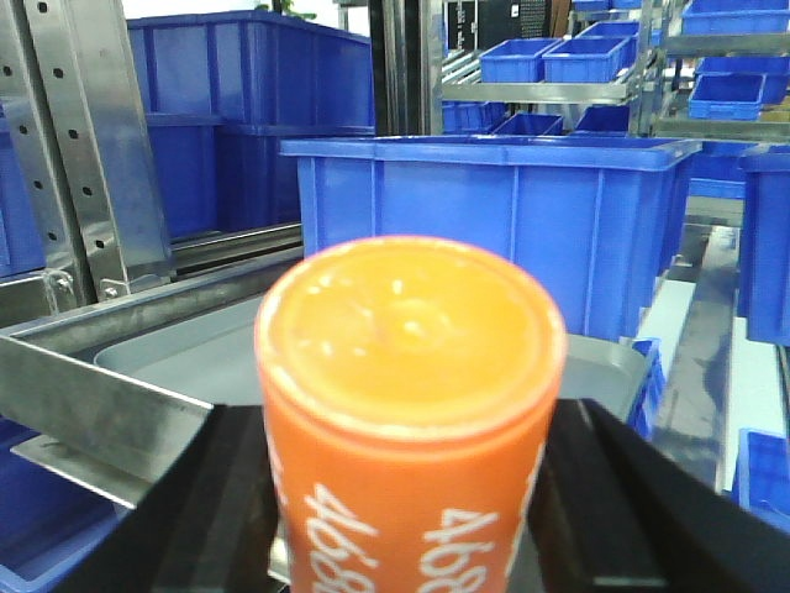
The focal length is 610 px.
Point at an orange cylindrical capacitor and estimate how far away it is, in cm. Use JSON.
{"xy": [410, 358], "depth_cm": 8.6}
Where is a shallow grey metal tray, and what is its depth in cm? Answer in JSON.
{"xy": [187, 358], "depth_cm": 50.0}
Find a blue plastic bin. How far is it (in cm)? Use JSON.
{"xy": [494, 210], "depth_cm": 53.2}
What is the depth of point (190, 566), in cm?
7.2
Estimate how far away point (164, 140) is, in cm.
84.5
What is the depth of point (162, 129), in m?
0.837
